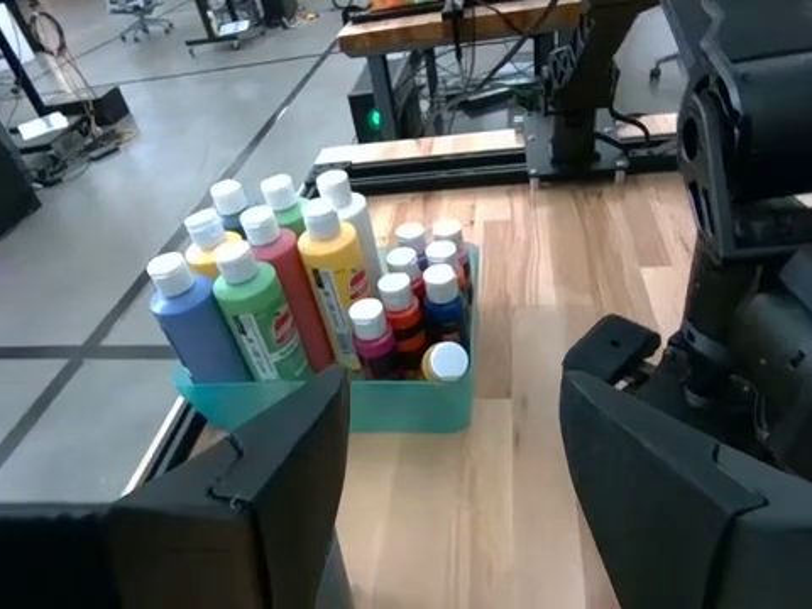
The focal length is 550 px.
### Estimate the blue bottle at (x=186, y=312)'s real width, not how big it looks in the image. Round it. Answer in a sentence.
I'd put it at 4 cm.

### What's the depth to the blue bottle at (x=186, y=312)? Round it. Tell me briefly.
Estimated at 41 cm.

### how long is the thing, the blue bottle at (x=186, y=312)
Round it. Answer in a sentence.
I'd guess 11 cm.

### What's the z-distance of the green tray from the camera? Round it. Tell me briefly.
Somewhere near 43 cm.

